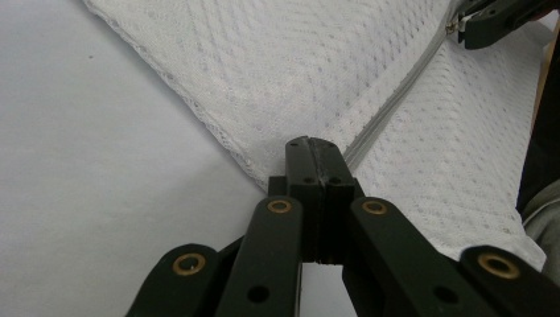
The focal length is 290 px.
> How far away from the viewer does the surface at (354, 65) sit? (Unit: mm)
143 millimetres.
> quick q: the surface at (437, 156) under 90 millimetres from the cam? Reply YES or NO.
NO.
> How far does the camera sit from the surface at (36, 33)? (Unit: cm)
9.5 centimetres.
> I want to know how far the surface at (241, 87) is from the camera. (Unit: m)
0.117 metres.
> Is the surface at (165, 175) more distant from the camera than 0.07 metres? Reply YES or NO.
YES.
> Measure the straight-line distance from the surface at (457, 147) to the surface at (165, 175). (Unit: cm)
14.8 centimetres.
